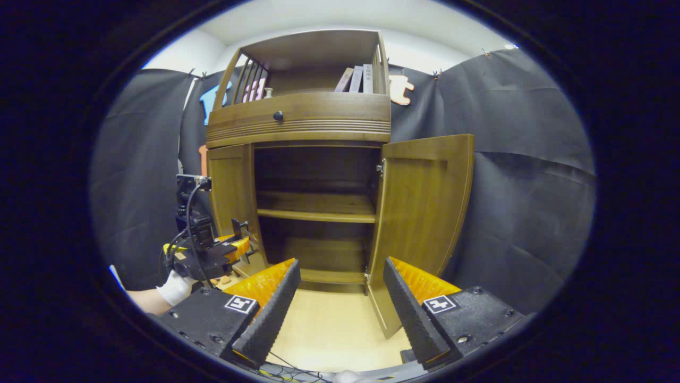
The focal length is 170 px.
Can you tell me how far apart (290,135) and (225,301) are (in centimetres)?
42.5

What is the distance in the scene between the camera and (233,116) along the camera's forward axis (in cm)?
38.4

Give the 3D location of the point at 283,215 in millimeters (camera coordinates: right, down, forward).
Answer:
(-172, 68, 488)

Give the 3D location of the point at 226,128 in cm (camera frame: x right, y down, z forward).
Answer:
(-34.9, -22.9, 39.1)

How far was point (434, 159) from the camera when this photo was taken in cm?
19.6

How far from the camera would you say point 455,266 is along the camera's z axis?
79.8cm

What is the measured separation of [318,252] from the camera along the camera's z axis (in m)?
0.760

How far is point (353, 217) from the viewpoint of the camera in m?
0.486

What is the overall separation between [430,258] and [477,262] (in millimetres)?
795

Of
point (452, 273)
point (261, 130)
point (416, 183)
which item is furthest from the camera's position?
point (452, 273)

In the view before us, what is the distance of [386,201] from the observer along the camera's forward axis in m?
0.399

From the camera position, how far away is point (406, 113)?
93.9cm

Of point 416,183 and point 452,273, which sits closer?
point 416,183

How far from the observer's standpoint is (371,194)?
0.655 m

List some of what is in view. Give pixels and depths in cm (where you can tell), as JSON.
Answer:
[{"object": "shoe cabinet", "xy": [300, 122], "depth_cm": 39.4}, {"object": "floor", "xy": [330, 330]}, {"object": "shelf", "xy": [316, 213], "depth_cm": 51.7}]

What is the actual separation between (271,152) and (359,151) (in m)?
0.453

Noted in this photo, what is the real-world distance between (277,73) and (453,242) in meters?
1.134

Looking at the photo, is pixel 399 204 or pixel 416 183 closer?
pixel 416 183
